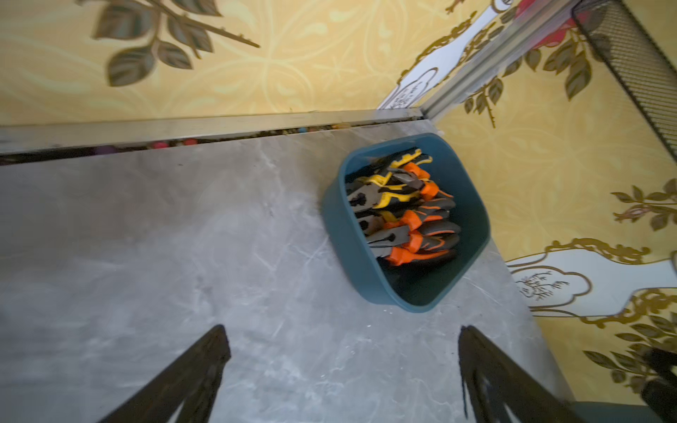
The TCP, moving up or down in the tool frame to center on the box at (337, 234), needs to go 51 mm down.
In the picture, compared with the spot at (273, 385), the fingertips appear higher.
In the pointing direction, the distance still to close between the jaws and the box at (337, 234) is 147 mm.
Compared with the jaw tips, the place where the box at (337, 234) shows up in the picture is higher.
